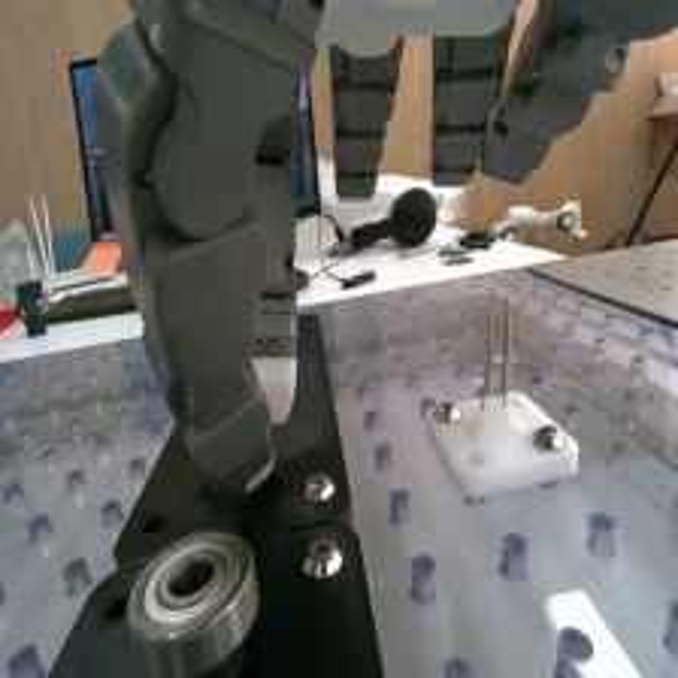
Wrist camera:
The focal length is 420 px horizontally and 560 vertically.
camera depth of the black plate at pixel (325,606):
9.1 centimetres
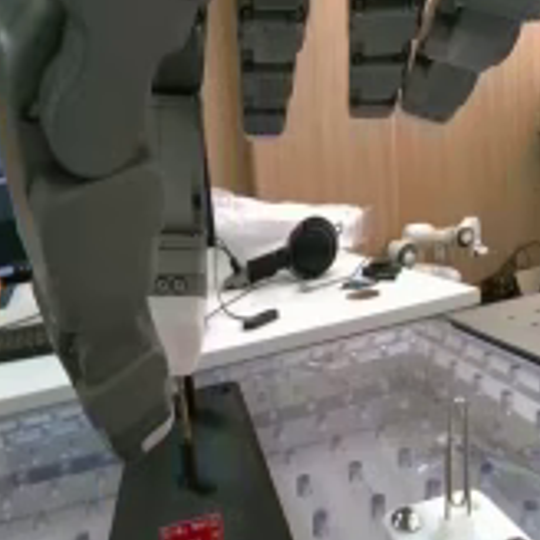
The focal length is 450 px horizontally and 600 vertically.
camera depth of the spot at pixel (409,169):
275.8 centimetres
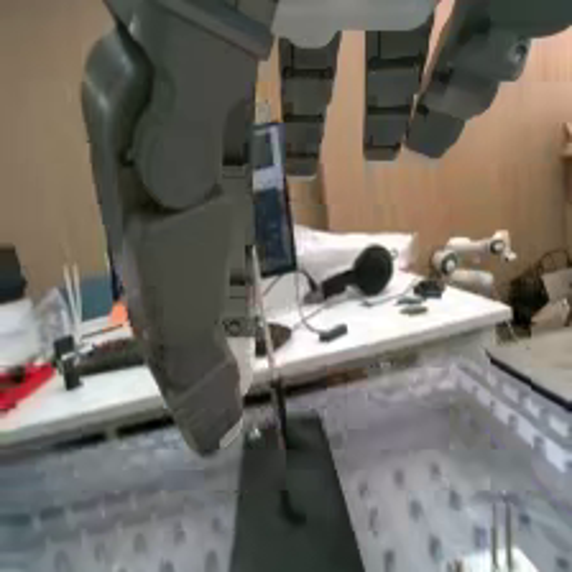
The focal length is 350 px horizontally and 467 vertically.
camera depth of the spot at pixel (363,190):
250.2 centimetres
